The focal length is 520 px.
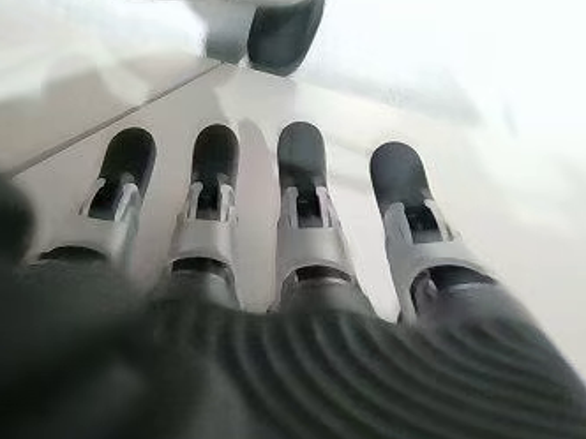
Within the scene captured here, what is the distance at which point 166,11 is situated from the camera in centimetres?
51.9

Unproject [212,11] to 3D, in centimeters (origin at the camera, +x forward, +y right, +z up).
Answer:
(51.8, -8.2, 21.3)

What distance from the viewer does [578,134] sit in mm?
560

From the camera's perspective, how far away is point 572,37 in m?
0.54

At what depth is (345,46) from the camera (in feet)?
1.80

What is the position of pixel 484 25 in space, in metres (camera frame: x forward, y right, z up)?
(0.536, 0.187, 0.193)

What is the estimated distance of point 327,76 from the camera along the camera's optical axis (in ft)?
1.83

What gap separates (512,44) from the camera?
540 millimetres

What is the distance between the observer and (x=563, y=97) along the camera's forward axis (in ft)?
1.81

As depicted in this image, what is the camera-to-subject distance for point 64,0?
52.1 centimetres

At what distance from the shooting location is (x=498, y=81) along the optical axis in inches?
21.72
